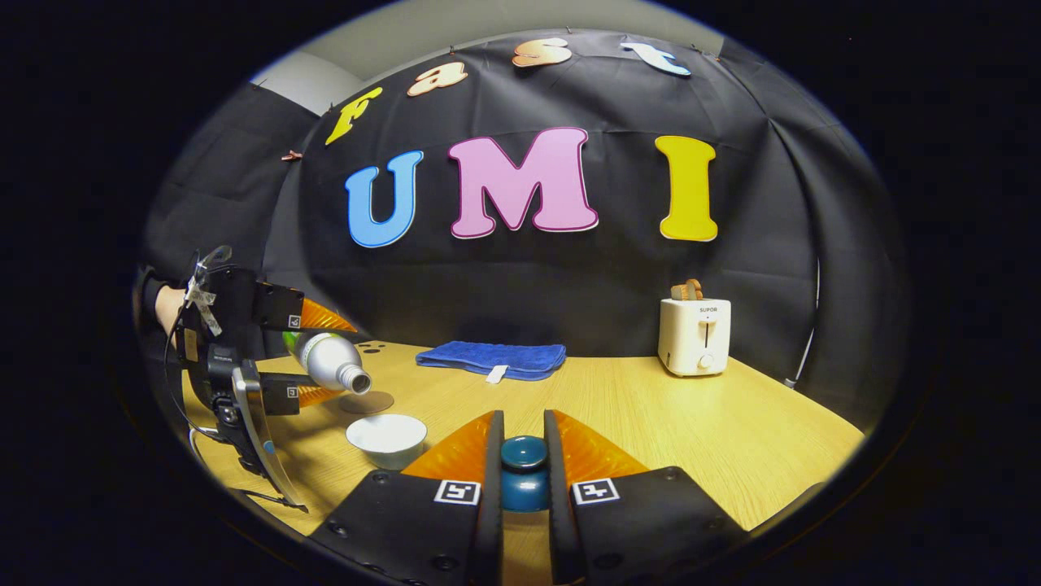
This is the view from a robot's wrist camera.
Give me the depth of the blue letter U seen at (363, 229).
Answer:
721 mm.
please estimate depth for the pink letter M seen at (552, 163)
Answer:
555 mm.
